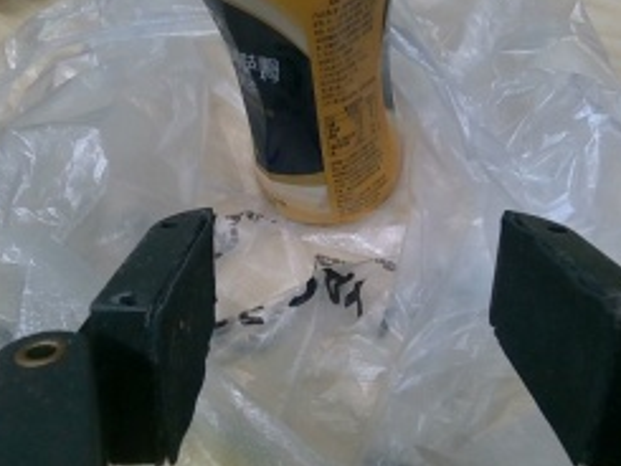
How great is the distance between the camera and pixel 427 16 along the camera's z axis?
22.9cm

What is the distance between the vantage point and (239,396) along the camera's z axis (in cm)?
18.1

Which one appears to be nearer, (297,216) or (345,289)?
(345,289)

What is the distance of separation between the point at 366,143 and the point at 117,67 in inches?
3.98

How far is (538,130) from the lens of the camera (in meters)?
0.187

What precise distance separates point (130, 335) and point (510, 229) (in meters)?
0.062

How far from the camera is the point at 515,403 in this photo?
162 millimetres

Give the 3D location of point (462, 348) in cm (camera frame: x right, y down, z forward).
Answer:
(4.5, 3.4, 16.6)

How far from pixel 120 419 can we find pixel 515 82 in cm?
18.0

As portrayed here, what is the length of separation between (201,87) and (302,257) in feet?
0.259

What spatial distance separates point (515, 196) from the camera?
18.7 cm

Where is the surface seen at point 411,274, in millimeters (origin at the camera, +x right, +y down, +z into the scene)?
(36, 15, 196)

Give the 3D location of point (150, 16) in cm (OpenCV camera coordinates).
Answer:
(-6.3, -8.6, 21.4)

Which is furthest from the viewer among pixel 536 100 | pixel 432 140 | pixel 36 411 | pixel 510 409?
pixel 432 140

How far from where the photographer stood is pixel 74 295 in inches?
6.31

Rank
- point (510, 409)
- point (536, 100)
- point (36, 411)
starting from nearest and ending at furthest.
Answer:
point (36, 411) → point (510, 409) → point (536, 100)

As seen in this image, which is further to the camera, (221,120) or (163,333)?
(221,120)

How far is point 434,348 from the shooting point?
168mm

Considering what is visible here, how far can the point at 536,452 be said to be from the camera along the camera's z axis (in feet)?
0.520

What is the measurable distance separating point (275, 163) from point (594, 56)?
0.117 meters

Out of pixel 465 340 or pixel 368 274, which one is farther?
pixel 368 274

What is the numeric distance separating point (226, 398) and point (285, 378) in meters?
0.021

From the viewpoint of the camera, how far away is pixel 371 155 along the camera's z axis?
0.647 ft
